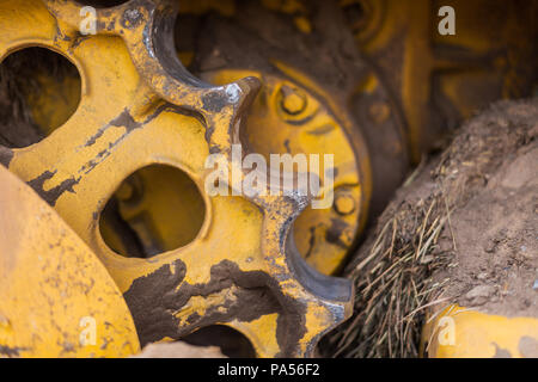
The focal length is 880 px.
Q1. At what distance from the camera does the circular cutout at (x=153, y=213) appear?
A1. roughly 95.0 cm

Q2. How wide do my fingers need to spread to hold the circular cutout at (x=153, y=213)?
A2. roughly 11.5 cm

